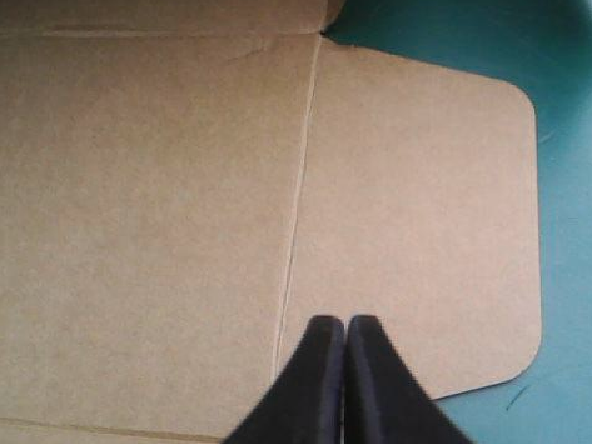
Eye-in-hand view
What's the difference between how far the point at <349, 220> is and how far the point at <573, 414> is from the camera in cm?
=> The depth offset of the point at <349, 220> relative to the point at <573, 414> is 4.1 cm.
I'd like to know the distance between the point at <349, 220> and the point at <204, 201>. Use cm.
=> The distance of the point at <349, 220> from the point at <204, 201> is about 6.4 cm.
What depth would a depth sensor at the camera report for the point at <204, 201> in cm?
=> From where the picture was taken, the point at <204, 201> is about 27.0 cm away.
